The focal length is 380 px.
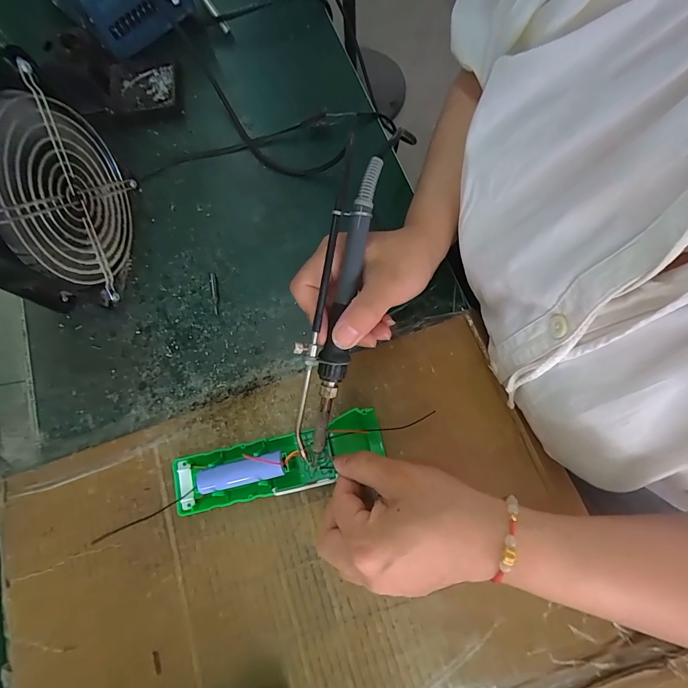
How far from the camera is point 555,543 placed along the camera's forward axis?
18.9 cm

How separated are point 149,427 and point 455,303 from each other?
0.921 feet

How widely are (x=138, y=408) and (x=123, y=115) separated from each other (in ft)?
0.92

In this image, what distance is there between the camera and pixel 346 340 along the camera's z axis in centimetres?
24.3

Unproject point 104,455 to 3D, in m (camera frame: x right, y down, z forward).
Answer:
(-0.192, 0.090, 0.306)

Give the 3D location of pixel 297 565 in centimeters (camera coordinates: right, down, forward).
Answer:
(-3.5, 16.4, 28.1)

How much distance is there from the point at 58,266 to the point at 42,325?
0.10m

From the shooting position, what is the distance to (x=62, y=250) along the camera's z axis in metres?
0.28

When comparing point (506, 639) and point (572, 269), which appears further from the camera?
point (506, 639)

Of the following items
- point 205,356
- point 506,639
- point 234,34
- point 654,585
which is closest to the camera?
point 654,585

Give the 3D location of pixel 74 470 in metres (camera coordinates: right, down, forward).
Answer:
(-0.214, 0.100, 0.303)

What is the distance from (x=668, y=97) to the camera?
0.15 meters

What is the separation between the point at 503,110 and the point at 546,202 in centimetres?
5.6

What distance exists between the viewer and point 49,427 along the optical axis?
0.32m

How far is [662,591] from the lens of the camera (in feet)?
0.60

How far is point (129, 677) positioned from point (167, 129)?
0.46 meters

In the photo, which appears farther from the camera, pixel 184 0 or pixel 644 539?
pixel 184 0

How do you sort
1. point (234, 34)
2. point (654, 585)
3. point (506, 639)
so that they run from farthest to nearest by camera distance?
point (234, 34) → point (506, 639) → point (654, 585)

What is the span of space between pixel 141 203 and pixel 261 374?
20.4cm

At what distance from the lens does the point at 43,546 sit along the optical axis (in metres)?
0.29

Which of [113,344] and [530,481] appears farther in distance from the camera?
[113,344]

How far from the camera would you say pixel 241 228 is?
1.195 ft

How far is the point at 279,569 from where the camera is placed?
28.1cm
